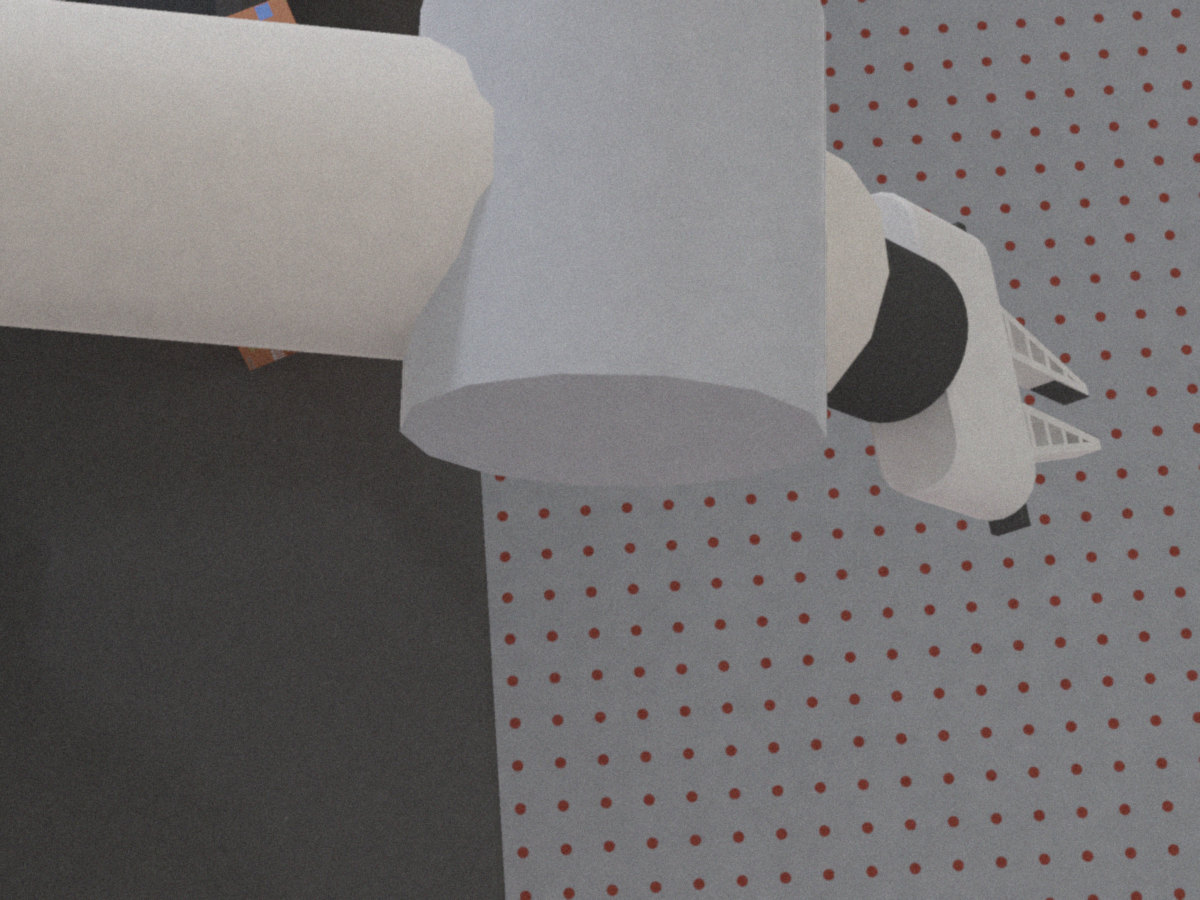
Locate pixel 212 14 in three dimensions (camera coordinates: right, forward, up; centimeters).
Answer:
(-18.3, 102.2, 20.6)

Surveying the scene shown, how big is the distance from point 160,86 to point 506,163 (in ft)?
0.282

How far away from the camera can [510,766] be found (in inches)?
71.63

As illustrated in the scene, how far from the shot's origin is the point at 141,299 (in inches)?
21.12

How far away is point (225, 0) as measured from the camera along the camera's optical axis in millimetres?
896

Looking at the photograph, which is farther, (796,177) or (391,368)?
(391,368)

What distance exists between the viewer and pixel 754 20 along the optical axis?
0.538 m

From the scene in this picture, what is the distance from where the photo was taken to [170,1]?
1.024 metres

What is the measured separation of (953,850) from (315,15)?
40.85 inches

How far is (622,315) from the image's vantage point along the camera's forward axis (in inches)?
19.99

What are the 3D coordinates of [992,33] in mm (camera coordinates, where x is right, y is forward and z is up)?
(362, 1992, 384)

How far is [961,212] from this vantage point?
194.7 cm

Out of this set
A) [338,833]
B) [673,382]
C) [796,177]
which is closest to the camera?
[673,382]

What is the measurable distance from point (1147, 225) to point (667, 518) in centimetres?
51.1

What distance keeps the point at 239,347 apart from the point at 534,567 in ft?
3.064

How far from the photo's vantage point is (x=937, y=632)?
184.8cm

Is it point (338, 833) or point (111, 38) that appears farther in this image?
point (338, 833)

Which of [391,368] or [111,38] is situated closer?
[111,38]

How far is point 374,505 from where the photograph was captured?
96.3 cm

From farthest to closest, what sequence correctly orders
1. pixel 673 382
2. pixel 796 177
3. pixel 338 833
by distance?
pixel 338 833, pixel 796 177, pixel 673 382

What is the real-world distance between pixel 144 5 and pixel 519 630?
0.915 meters

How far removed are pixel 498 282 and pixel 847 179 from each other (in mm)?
129

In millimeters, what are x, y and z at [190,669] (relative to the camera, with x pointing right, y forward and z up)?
(-179, 945, -96)
